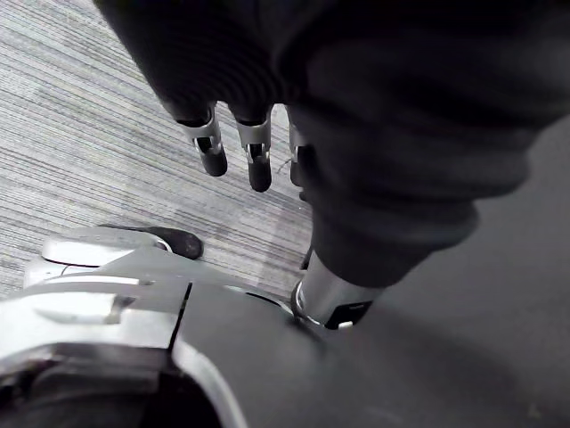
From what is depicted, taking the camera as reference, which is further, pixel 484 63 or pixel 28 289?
pixel 28 289

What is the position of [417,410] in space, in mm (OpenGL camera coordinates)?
(63, -93, -135)

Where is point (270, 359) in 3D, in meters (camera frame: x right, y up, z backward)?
(-0.008, -0.051, -0.102)

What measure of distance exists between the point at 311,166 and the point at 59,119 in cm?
54.8

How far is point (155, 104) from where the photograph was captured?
0.493 meters

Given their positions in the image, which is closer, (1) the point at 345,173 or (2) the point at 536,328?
(1) the point at 345,173

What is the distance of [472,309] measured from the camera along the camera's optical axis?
0.668 ft

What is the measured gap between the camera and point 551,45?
43mm

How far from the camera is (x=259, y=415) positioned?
0.085m

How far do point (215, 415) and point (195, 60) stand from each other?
4.08 inches

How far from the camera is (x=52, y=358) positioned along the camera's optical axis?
9.9cm

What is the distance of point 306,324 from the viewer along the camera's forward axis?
0.464 feet

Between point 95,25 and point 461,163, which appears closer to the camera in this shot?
point 461,163

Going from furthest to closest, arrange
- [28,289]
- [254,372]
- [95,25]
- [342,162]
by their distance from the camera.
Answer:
[95,25]
[28,289]
[254,372]
[342,162]

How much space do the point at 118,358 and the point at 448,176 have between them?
10.9 cm

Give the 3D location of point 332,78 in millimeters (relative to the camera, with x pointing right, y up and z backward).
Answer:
(9, 33, -61)

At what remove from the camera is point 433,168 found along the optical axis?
62mm

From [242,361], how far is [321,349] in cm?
4.4

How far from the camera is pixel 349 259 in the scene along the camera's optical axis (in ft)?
0.296

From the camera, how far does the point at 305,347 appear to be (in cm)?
11.8

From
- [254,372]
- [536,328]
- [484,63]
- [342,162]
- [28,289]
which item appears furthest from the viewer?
[536,328]

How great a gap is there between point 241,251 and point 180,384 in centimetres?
47.2

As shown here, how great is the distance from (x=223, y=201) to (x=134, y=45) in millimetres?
485
